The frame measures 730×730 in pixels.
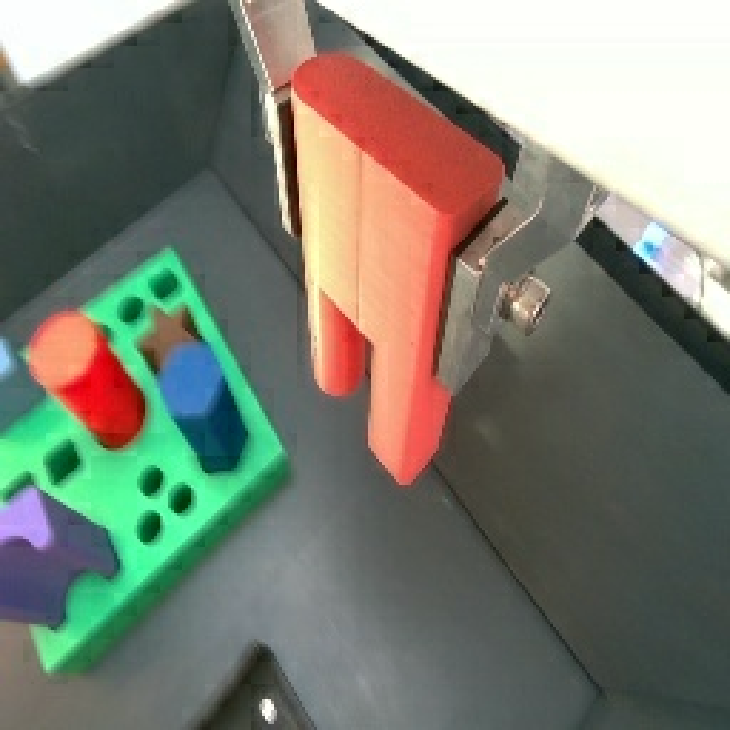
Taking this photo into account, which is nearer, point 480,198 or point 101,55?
point 480,198

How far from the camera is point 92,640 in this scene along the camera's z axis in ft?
1.212

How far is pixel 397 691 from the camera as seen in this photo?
1.295ft

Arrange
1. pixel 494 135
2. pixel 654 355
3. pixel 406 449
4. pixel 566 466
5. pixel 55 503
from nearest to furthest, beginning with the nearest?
1. pixel 406 449
2. pixel 55 503
3. pixel 654 355
4. pixel 566 466
5. pixel 494 135

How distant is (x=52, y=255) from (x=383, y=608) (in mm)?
475

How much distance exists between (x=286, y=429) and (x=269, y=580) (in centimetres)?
11.7

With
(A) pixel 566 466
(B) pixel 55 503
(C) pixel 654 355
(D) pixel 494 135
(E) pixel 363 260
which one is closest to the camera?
(E) pixel 363 260

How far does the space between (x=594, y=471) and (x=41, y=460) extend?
1.624 ft

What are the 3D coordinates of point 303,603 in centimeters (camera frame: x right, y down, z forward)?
(-5.0, 16.9, 41.8)

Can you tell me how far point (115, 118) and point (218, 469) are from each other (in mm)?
329

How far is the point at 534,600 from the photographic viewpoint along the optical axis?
0.418 metres

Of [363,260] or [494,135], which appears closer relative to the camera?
[363,260]

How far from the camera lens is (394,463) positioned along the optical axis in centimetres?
17.9

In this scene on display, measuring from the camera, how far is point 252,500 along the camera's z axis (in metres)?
0.432

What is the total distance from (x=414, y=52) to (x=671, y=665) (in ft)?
1.425

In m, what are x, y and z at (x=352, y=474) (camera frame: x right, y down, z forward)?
(-0.005, 0.086, 0.463)

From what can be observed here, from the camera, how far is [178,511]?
16.61 inches

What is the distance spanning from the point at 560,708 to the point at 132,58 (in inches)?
25.60

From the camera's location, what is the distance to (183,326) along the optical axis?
40.8 cm

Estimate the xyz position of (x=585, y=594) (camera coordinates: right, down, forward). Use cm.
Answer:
(20.3, 15.3, 39.1)

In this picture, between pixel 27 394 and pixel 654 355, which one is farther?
pixel 27 394

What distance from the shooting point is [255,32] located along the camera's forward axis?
0.126m

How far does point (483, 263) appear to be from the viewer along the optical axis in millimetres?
102
